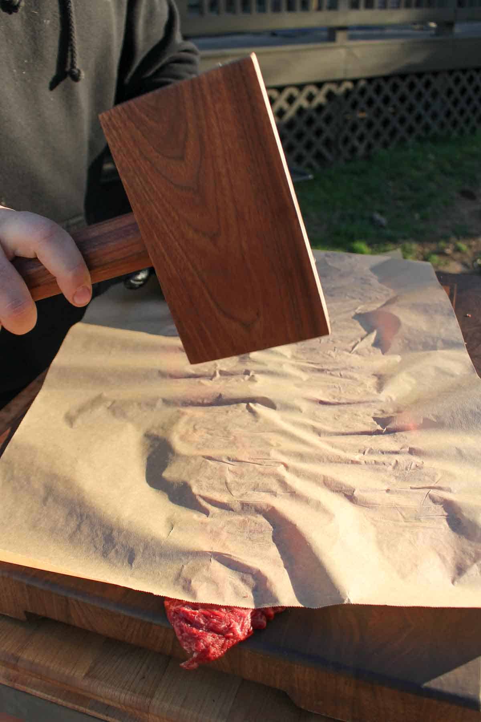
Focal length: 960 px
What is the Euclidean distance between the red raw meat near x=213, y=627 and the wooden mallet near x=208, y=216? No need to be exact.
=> approximately 236 millimetres
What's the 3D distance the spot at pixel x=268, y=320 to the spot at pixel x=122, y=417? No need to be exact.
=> approximately 216 millimetres
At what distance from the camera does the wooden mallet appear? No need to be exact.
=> approximately 537 millimetres
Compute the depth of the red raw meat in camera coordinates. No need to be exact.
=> approximately 553 millimetres
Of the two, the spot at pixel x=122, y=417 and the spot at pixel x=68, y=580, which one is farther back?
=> the spot at pixel x=122, y=417
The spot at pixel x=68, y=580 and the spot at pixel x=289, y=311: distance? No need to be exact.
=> approximately 222 millimetres
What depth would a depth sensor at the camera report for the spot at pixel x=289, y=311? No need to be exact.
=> approximately 556 millimetres
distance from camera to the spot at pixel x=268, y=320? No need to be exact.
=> approximately 562 millimetres
